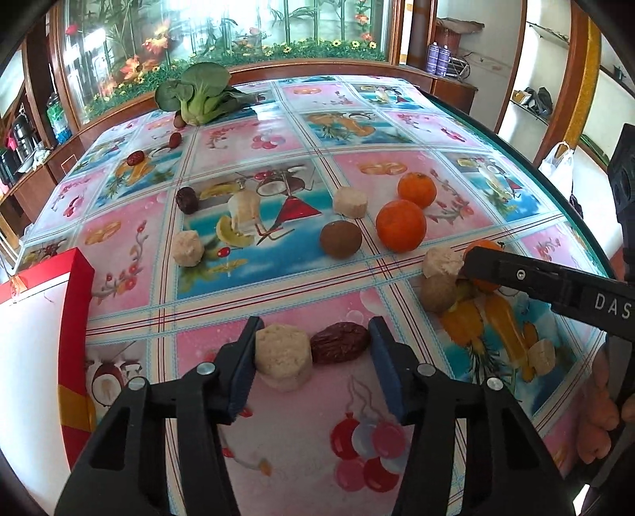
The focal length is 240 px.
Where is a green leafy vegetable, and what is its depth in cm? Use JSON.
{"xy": [197, 95], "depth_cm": 27.0}
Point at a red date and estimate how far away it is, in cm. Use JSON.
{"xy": [340, 348], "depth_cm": 11.0}
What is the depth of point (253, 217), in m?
0.18
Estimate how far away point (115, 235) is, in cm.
16.8
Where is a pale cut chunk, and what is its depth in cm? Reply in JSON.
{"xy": [283, 359], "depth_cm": 9.1}
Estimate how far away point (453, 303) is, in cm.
12.4
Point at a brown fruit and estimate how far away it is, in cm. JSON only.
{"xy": [340, 239], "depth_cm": 14.4}
